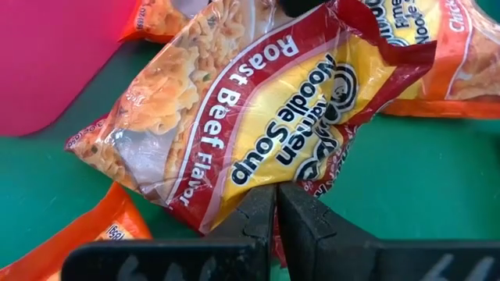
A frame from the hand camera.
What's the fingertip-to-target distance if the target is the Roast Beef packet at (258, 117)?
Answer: Around 0.032 metres to the Roast Beef packet at (258, 117).
